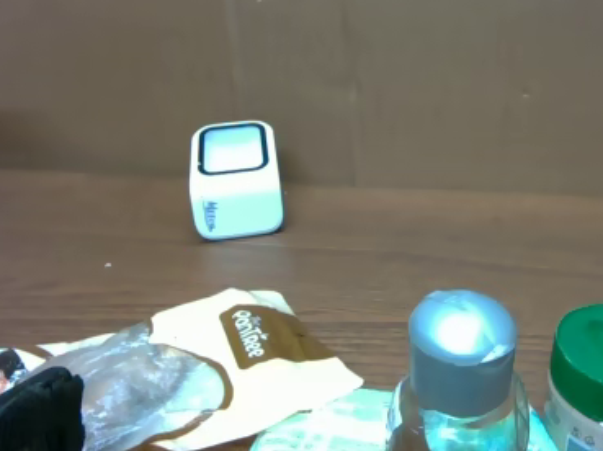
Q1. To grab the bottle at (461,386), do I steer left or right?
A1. Right.

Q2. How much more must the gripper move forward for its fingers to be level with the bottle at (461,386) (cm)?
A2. Around 3.8 cm.

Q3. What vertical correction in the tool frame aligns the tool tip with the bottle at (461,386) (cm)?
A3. 3.4 cm down.

